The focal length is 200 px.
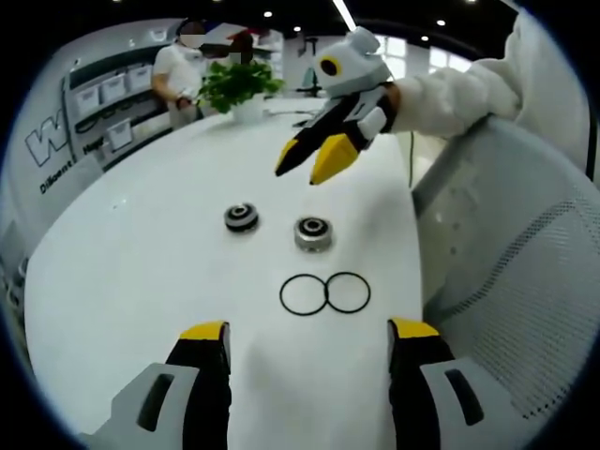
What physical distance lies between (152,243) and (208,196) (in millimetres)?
123

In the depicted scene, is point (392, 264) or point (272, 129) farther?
point (272, 129)

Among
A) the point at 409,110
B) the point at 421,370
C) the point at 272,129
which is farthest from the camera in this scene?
the point at 272,129

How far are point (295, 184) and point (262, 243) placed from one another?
13.5 cm

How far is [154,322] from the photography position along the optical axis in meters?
0.140

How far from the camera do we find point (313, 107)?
102.9 centimetres

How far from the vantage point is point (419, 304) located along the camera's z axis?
0.159 meters

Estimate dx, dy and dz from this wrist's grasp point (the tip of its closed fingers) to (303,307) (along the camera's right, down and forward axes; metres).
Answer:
(-0.005, 0.009, 0.048)

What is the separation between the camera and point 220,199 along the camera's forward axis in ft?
0.958

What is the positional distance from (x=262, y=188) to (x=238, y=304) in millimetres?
197

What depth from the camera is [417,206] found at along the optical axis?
0.305 metres

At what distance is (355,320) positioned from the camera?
0.154 m

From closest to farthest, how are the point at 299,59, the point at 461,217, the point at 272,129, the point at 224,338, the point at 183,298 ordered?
the point at 224,338
the point at 183,298
the point at 461,217
the point at 272,129
the point at 299,59

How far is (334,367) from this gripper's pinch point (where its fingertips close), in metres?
0.049

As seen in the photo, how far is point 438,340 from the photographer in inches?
2.73

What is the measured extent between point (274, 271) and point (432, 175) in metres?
0.281

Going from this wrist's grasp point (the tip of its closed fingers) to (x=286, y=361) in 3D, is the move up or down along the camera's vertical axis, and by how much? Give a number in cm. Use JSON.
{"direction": "down", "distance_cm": 4.2}

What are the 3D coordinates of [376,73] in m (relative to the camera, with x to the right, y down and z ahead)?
(0.074, -0.164, 0.150)

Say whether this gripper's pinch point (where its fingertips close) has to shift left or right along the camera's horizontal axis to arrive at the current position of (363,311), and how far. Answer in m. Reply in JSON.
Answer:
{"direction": "right", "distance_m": 0.047}

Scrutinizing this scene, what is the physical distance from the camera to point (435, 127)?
19.8 cm

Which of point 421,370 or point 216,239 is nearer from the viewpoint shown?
point 421,370

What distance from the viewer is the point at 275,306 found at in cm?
16.5

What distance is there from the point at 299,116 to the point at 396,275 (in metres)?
0.818

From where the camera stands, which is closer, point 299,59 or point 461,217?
point 461,217

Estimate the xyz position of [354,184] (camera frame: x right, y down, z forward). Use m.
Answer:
(0.082, -0.077, 0.317)

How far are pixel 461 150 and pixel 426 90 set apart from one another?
107 mm

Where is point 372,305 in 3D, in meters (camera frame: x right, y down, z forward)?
(0.060, 0.067, 0.163)
